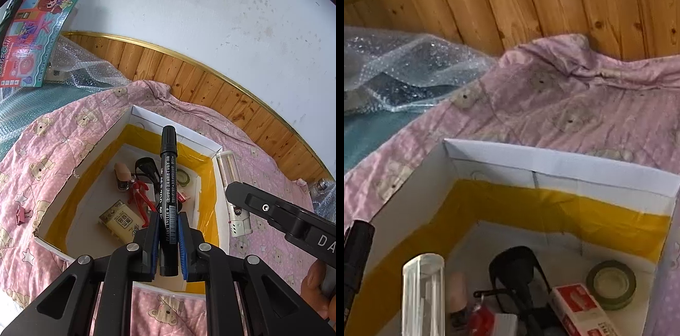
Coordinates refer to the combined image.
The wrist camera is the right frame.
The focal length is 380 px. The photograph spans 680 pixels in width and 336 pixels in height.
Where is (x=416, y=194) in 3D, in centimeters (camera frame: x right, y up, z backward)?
(-8.6, -2.4, -33.9)

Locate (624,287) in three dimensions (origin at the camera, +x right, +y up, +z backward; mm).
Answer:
(107, -102, -332)

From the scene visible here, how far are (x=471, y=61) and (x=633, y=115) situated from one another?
31.7 cm

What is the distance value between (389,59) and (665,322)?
0.637 meters

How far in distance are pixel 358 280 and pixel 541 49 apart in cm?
56.4

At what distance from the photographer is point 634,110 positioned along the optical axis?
0.542m

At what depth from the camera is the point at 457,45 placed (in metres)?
0.720

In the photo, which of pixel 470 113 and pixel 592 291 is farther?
pixel 470 113

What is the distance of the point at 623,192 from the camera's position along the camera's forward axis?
303 mm

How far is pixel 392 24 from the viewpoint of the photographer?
82.5 centimetres

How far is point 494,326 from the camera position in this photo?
0.983 ft

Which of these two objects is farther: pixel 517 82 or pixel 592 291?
pixel 517 82

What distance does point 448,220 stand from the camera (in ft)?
1.262

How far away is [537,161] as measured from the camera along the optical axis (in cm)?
32.7

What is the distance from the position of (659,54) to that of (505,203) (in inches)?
15.36

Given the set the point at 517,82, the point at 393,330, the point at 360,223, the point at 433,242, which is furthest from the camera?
the point at 517,82

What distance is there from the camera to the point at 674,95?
0.541m
